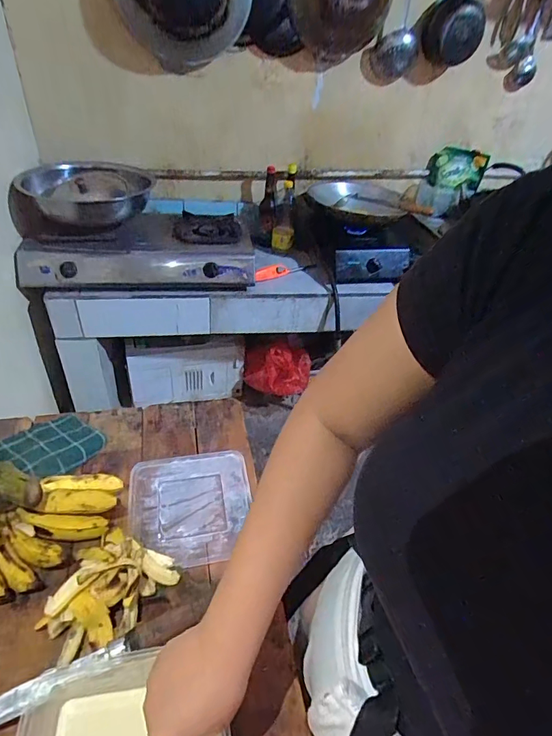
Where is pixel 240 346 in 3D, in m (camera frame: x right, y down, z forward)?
(-0.143, -0.086, 1.701)

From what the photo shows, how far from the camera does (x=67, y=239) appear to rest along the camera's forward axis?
1258 mm

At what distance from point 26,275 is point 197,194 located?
2.333ft

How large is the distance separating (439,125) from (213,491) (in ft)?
5.47

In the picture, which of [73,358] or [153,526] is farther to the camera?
[73,358]

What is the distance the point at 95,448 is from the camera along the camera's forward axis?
660mm

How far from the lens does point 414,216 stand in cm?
155.9

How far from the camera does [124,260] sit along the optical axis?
4.202 feet

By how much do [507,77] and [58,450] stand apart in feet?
6.19

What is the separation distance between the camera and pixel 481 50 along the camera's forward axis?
149.9cm

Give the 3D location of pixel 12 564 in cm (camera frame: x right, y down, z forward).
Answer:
(-31.0, 23.1, 50.1)

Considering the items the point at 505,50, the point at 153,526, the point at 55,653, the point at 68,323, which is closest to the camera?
the point at 55,653

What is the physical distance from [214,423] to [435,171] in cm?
148.7

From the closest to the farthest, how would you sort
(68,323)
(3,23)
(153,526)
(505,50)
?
(153,526), (3,23), (68,323), (505,50)

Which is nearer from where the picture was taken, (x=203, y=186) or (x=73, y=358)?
(x=73, y=358)

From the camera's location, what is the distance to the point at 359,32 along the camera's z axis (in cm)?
141.2

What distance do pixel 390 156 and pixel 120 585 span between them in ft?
5.63

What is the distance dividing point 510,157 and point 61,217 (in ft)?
5.37

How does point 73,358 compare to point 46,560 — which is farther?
point 73,358

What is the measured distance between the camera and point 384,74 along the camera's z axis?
1471 millimetres

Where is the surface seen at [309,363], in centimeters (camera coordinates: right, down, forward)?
(13.7, -1.8, 172.2)

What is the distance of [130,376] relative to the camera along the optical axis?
1.60 metres

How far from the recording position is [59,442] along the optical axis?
64.2 centimetres
